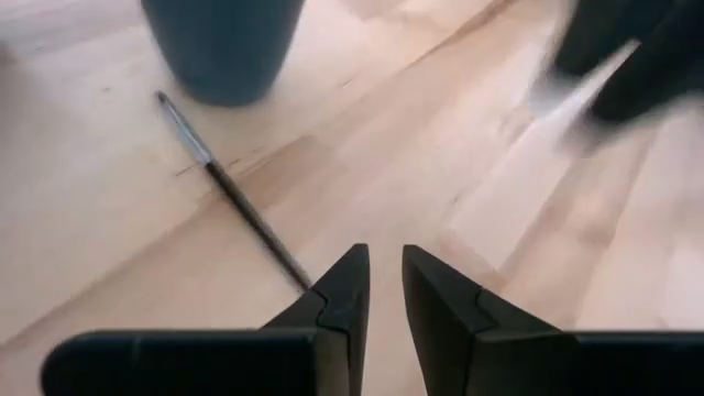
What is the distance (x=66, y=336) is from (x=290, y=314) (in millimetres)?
125

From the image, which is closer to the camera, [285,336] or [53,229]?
[285,336]

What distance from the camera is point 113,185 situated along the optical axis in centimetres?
16.3

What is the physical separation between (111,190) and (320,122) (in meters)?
0.115

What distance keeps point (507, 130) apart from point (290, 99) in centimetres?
16.7

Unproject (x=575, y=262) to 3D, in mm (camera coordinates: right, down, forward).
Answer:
(150, 42, 240)

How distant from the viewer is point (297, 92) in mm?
221

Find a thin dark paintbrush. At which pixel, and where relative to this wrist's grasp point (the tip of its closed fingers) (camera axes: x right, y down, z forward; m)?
(226, 187), offset (-0.075, -0.026, 0.071)

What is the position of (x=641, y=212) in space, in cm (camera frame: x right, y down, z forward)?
(23.4, 1.0, 28.7)

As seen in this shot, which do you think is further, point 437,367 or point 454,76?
point 454,76

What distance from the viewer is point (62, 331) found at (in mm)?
135

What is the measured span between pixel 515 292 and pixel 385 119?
135 mm

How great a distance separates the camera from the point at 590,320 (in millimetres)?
223

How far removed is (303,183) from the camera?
196 mm

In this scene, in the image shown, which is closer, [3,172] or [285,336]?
[285,336]

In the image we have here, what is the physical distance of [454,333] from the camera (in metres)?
0.065

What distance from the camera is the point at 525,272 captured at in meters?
0.222

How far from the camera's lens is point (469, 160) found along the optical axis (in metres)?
0.247
